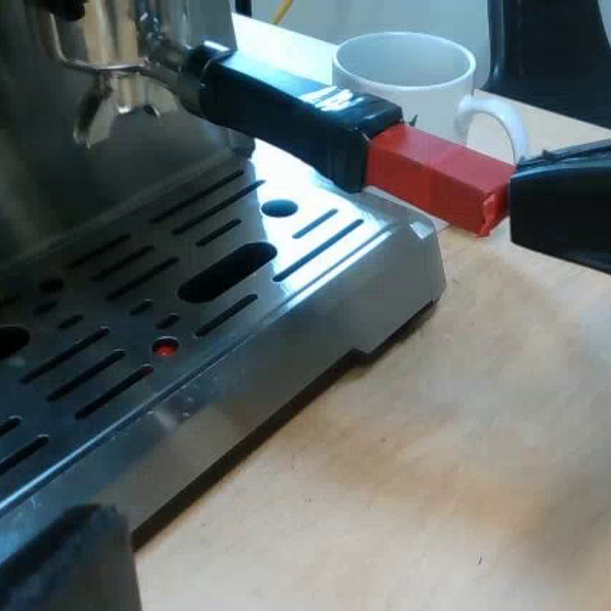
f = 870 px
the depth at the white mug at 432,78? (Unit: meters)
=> 0.519 m
